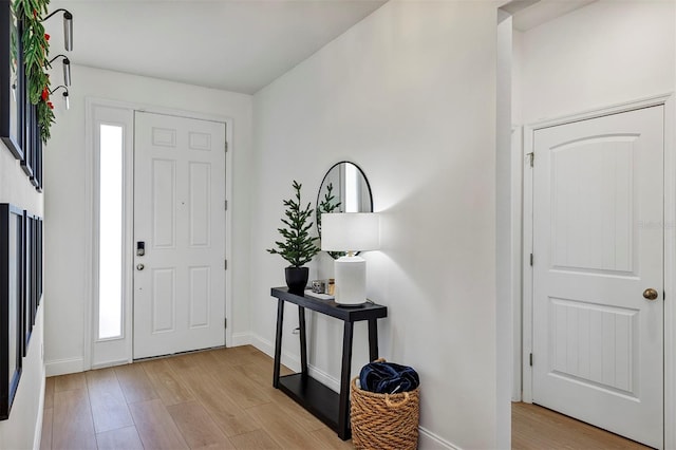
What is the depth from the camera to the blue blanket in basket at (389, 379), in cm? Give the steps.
Edges: (358, 376), (419, 379)
Actual span parallel to the image plane ≈ 33.0 cm
Apparent span = √((419 − 358)² + (379 − 376)²) = 61 px
Focal length ≈ 450 px
Depth = focal length × actual span / apparent span = 450 × 33.0 / 61 = 243.4 cm
